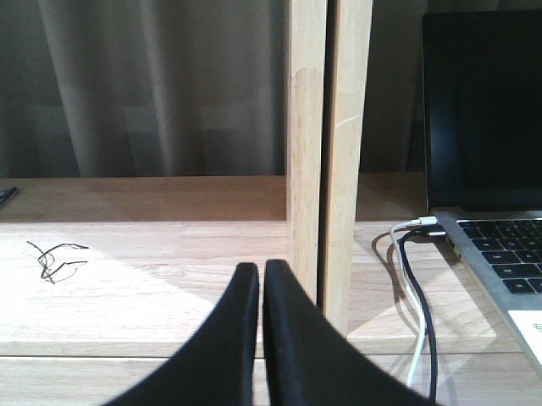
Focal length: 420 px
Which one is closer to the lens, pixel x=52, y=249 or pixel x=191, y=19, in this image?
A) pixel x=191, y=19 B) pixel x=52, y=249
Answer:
B
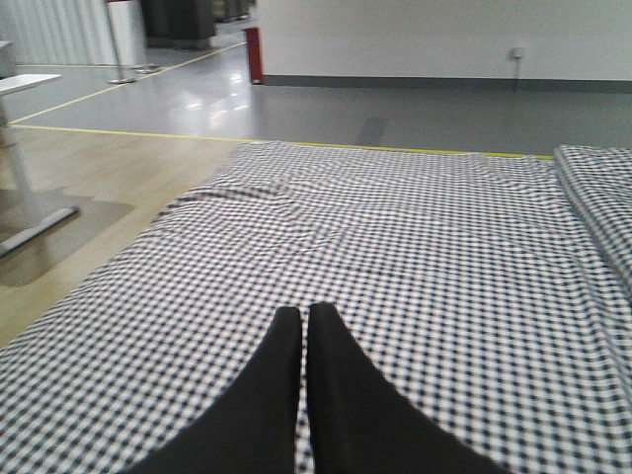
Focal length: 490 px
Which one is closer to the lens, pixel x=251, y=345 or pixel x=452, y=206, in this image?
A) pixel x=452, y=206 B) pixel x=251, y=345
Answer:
B
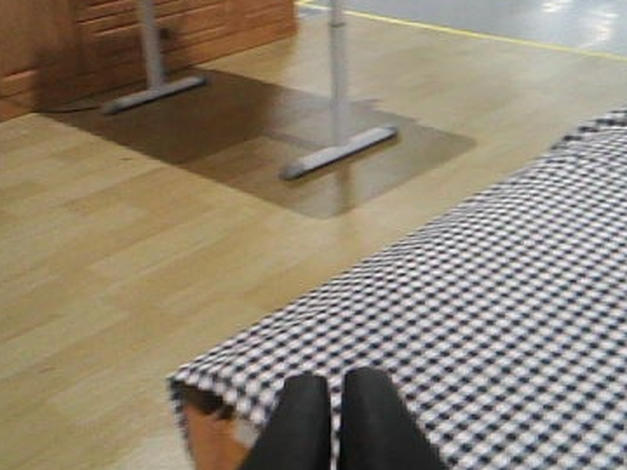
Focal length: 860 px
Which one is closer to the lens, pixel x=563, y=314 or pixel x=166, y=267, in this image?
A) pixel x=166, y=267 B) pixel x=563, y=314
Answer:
B
